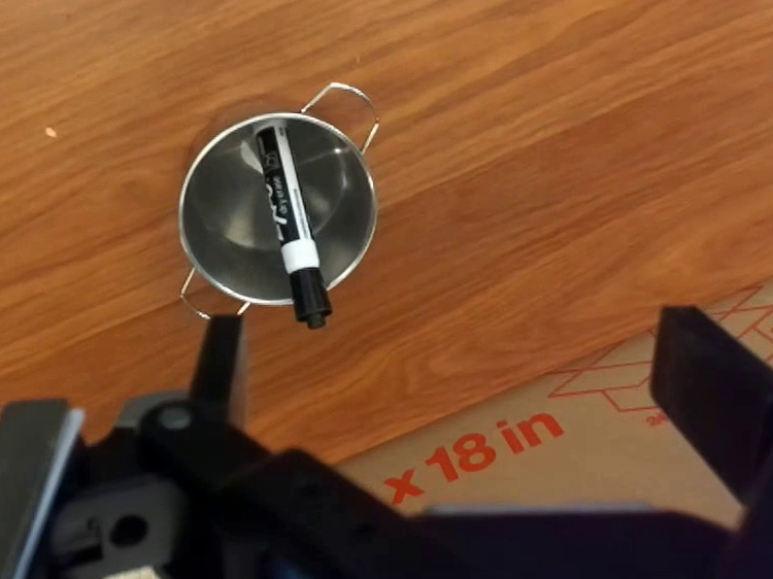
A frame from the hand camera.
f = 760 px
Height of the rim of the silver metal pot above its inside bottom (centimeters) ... 6.2 centimeters
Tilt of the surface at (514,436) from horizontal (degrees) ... 88°
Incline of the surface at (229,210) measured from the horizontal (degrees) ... 8°
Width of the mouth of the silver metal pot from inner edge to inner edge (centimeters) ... 9.2 centimeters
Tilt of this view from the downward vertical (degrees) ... 27°
